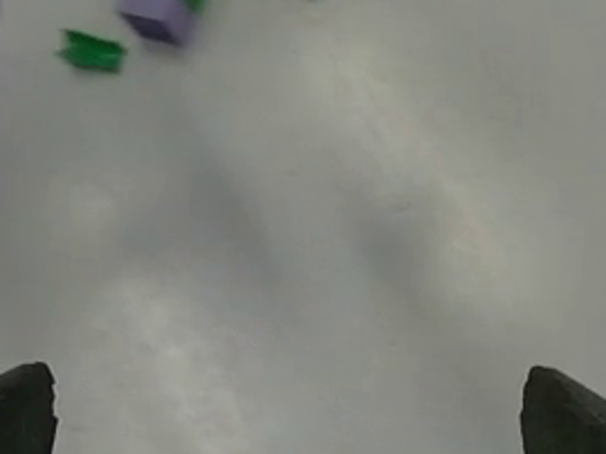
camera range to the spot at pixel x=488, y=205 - 17.6 inches
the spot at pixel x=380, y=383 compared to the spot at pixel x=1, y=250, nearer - the spot at pixel x=380, y=383
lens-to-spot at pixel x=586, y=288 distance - 16.7 inches
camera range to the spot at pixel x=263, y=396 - 17.6 inches
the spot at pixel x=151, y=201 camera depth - 19.4 inches
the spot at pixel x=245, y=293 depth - 18.3 inches
